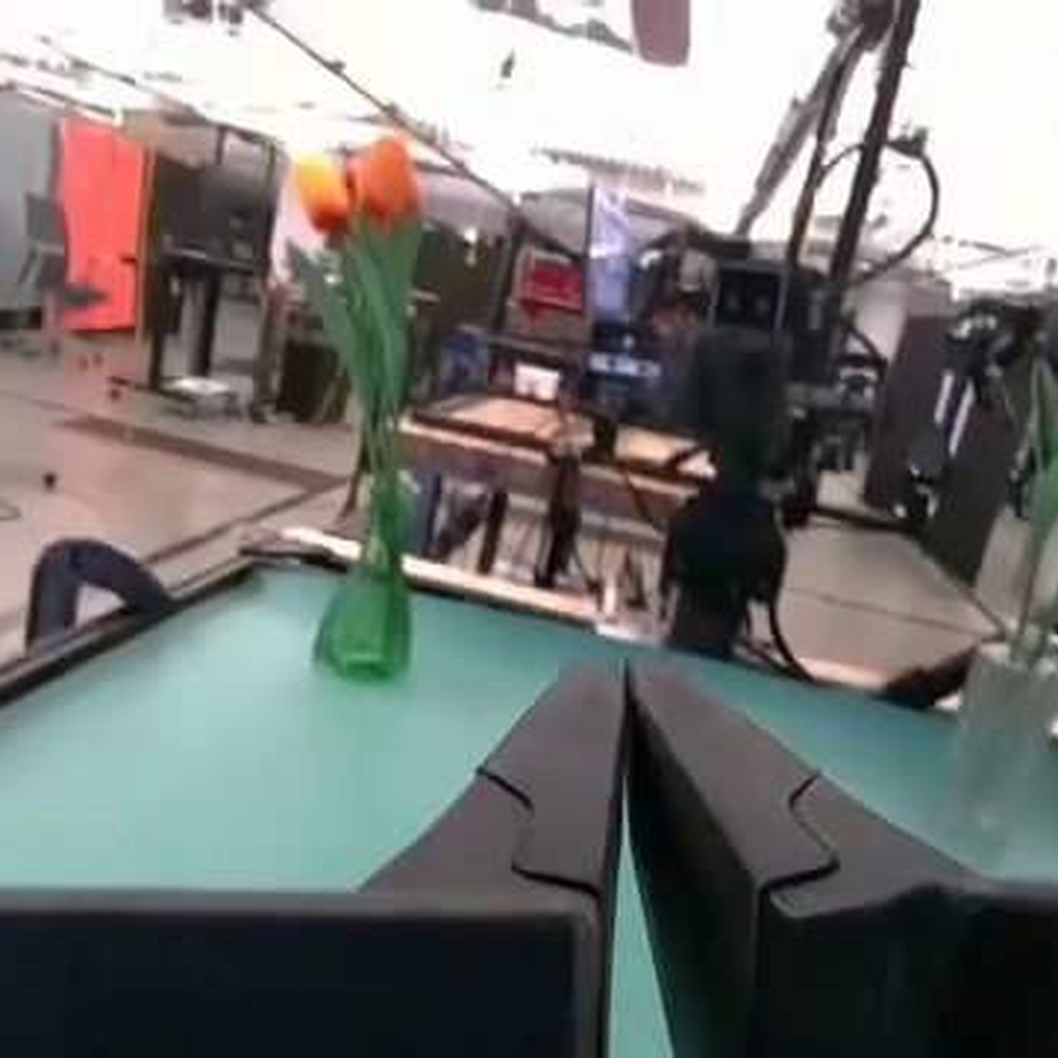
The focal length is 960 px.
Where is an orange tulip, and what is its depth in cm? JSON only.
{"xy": [321, 189], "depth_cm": 56.5}
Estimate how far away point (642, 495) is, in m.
1.738
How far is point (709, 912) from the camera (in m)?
0.071
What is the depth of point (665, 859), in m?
0.083
